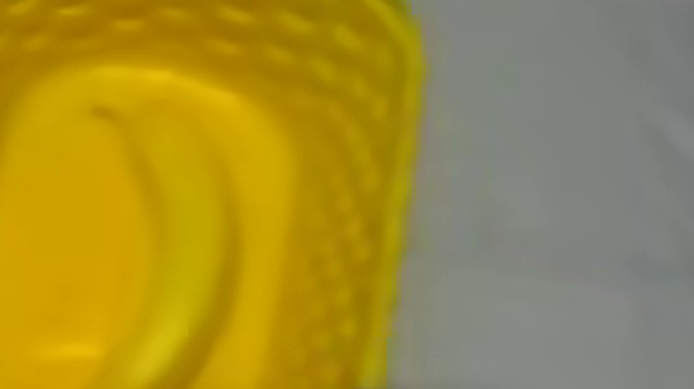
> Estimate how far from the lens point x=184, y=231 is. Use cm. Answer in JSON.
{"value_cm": 38.4}
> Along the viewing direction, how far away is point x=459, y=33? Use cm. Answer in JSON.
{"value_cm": 45.4}
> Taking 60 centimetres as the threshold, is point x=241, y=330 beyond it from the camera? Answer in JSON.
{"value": false}
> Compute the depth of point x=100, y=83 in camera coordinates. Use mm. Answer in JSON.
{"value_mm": 402}
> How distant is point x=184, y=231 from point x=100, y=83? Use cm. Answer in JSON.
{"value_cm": 7.7}
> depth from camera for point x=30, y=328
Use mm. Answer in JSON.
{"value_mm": 359}
